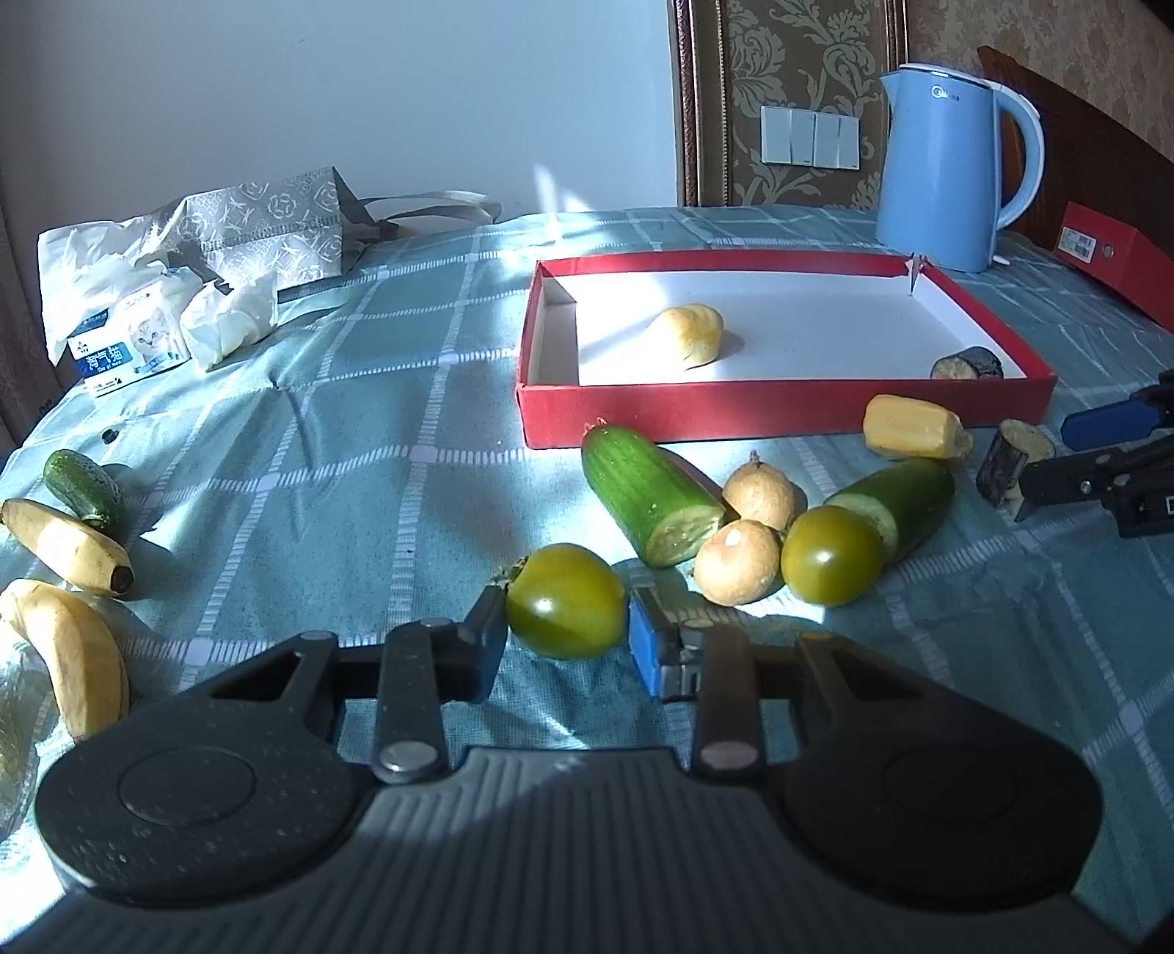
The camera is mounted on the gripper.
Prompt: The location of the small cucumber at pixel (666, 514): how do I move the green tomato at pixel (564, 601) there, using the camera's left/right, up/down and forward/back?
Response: Right 0.033 metres, up 0.019 metres, forward 0.039 metres.

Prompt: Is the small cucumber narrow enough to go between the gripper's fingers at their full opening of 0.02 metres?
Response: No.

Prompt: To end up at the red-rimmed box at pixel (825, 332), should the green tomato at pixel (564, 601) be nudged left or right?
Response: Right.

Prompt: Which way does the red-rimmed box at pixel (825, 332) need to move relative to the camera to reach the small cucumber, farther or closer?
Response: Closer.

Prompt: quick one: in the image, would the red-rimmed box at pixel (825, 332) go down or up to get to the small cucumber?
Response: Down.

